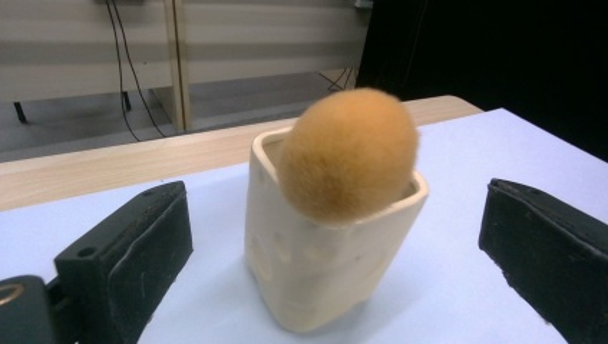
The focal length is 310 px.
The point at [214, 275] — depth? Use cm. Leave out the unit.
22.5

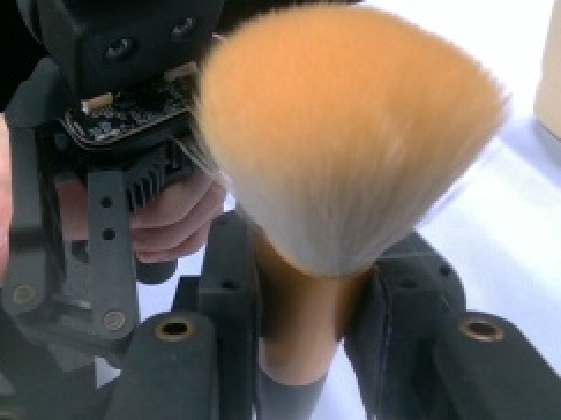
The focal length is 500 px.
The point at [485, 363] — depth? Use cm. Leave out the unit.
6.4

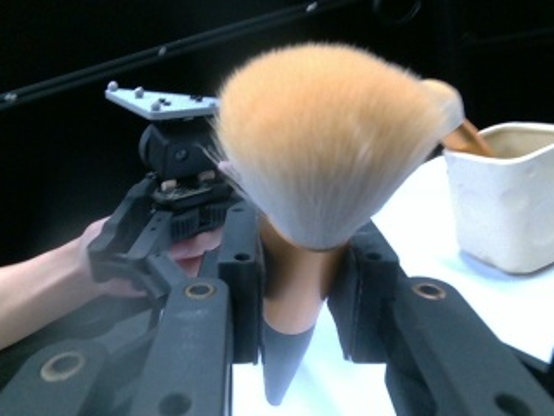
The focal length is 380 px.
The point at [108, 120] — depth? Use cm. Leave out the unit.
118.0

